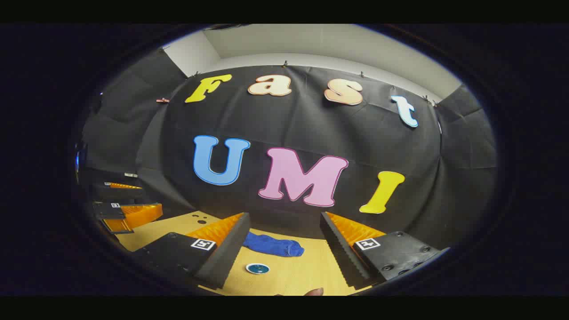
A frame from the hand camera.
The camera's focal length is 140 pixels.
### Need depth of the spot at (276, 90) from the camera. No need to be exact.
57 centimeters

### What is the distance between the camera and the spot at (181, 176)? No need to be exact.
63 centimeters

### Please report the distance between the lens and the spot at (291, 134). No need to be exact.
58 centimeters

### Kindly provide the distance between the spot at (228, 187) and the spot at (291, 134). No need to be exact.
43 centimeters

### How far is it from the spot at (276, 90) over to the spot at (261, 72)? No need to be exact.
22 centimeters

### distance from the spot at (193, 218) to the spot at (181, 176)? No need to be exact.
33 centimeters

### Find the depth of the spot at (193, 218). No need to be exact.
69 centimeters

